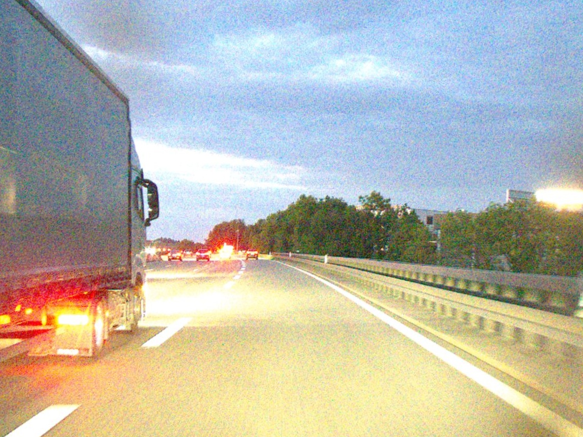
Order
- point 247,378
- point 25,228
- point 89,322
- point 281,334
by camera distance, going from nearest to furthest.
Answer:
point 25,228 → point 247,378 → point 89,322 → point 281,334

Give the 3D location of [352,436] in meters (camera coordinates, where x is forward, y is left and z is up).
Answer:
(7.32, -0.50, -1.70)

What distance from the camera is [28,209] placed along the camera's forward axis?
9.19 metres

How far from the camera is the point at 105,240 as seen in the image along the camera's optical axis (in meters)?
13.2

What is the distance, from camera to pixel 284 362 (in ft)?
39.5

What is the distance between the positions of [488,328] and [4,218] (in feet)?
32.9

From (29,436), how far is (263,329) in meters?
10.0

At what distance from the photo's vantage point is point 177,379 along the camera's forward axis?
34.2ft

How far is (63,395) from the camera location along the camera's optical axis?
30.4ft

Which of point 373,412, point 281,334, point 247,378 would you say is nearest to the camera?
point 373,412

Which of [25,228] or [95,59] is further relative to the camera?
[95,59]

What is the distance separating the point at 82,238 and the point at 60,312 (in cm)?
98

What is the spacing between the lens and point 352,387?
9.88 meters

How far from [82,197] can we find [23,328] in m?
1.72

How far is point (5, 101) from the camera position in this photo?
27.9 ft

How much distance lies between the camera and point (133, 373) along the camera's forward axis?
1101cm

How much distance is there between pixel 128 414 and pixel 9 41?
140 inches

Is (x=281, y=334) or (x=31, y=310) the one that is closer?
(x=31, y=310)

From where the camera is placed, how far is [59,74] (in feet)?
34.5

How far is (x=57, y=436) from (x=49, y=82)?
442 cm

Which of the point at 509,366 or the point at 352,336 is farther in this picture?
the point at 352,336

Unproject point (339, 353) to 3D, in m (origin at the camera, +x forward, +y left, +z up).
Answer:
(13.11, -0.70, -1.88)

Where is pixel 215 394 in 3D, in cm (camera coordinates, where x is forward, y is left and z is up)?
(934, 78, -174)
